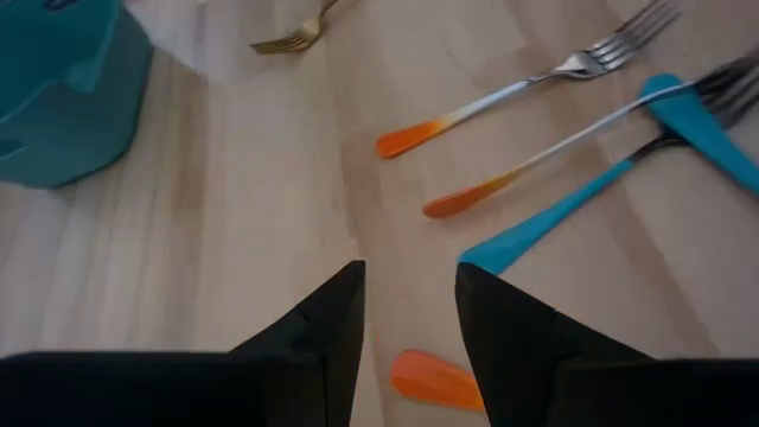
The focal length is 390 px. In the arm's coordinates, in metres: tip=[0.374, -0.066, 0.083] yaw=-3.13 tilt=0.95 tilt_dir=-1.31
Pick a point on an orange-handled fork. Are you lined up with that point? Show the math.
Orange-handled fork: pixel (434, 382)
Where the gripper would land, going straight down: (466, 350)
Gap right in the picture ~ -0.016 m
Gap up in the picture ~ -0.013 m
Picture right, in the arm's axes = (cos(yaw), sin(yaw)) = (cos(-3.13), sin(-3.13)) = (-1.000, -0.012)
Picture up, in the arm's axes = (-sin(yaw), cos(yaw)) = (0.012, -1.000)
Move = gap right * picture right + gap up * picture up = -0.016 * (-1.000, -0.012) + (-0.013) * (0.012, -1.000) = (0.016, 0.013) m
Goal = tip + move = (0.374, -0.066) + (0.016, 0.013) = (0.390, -0.053) m
Length of the move = sqrt(0.016**2 + 0.013**2) = 0.021 m
Lined up (within 0.02 m)? 0.021 >= 0.02, so no
